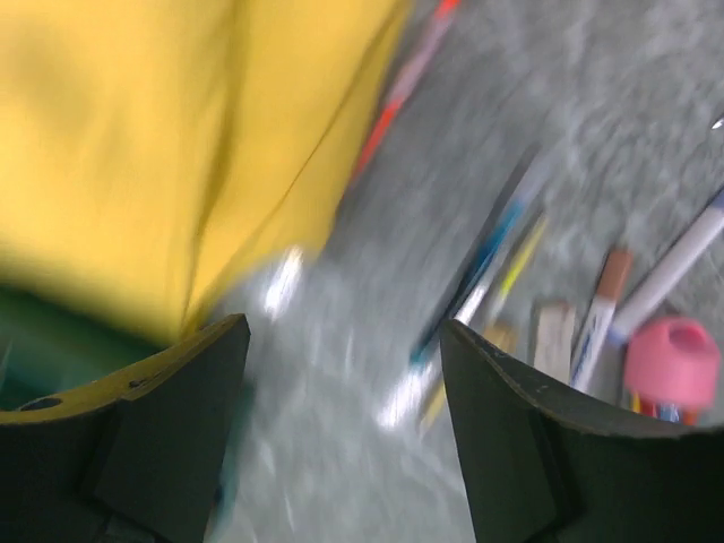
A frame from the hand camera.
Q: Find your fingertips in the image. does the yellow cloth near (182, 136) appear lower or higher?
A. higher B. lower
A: A. higher
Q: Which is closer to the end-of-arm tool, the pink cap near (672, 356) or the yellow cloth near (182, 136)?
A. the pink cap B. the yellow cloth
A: B. the yellow cloth
